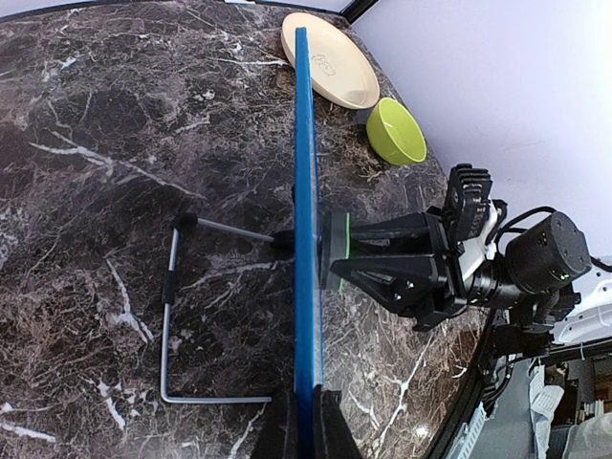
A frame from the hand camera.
point (314, 84) observed depth:
429mm
measured distance point (215, 120) to point (75, 316):
235mm
sensor-to-point (511, 47) distance:
494mm
range to point (194, 201):
285mm
range to point (215, 120):
326mm
point (75, 316) or point (444, 371) in front:
point (75, 316)
lens-to-point (366, 32) distance:
693mm
point (314, 84) / point (194, 201) distance:
257mm
